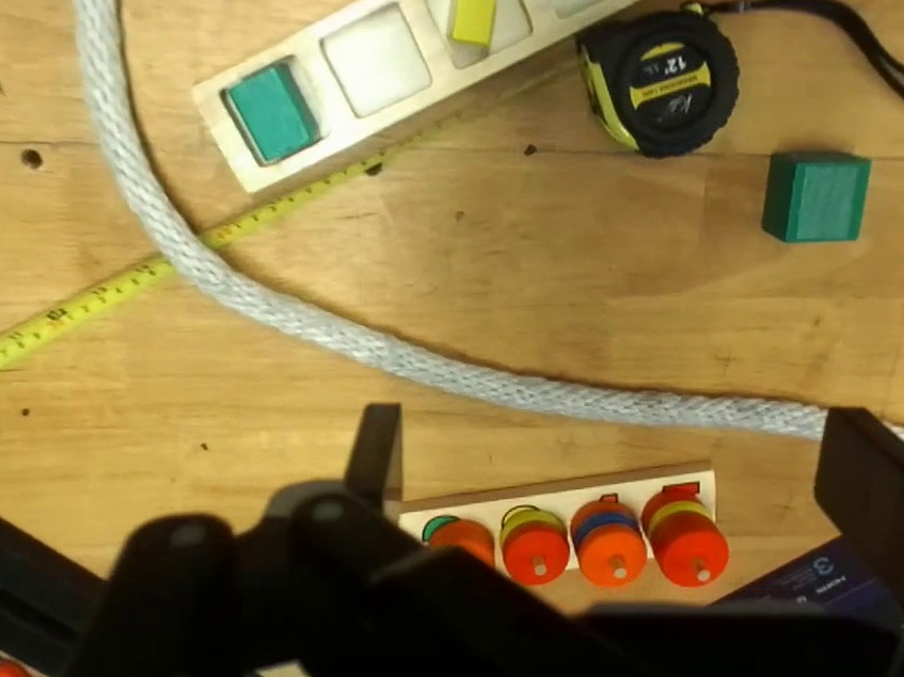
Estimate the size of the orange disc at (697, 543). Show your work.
Actual size ~ 3.6 cm
Edge pixels: (660, 566), (718, 531)
Apparent size = sqrt((718 - 660)**2 + (566 - 531)**2) = 68 px
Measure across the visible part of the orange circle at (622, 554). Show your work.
Actual size ~ 3.6 cm
Edge pixels: (579, 561), (646, 551)
Apparent size = sqrt((646 - 579)**2 + (561 - 551)**2) = 68 px
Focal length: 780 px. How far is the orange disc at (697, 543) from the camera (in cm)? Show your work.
Distance = focal length * actual size / apparent size = 780 * 3.6 / 68 = 41.3 cm
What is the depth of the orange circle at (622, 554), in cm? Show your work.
Distance = focal length * actual size / apparent size = 780 * 3.6 / 68 = 41.3 cm
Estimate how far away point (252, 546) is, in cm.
11.4
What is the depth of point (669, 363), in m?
0.43
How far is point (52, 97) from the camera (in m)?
0.36
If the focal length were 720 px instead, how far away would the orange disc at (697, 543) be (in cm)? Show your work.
Distance = focal length * actual size / apparent size = 720 * 3.6 / 68 = 38.1 cm
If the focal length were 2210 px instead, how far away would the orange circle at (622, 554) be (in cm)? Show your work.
Distance = focal length * actual size / apparent size = 2210 * 3.6 / 68 = 117.0 cm
